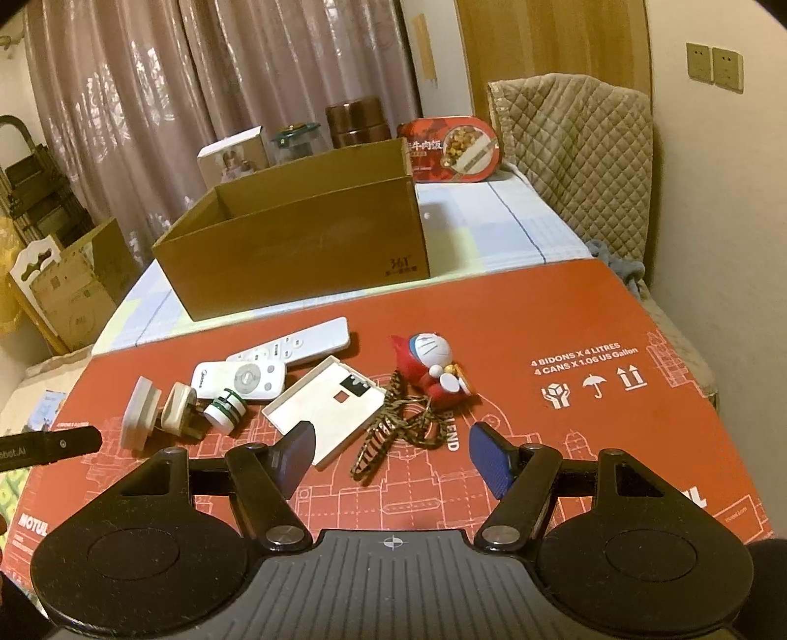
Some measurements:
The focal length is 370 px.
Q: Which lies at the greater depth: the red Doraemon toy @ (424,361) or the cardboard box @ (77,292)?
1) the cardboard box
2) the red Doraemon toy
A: 1)
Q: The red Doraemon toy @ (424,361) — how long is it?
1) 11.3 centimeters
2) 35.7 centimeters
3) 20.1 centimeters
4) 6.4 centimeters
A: 4)
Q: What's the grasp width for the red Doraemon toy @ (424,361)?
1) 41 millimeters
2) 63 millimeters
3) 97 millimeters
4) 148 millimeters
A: 1)
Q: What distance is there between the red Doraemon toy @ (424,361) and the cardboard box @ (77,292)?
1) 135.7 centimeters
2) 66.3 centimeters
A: 1)
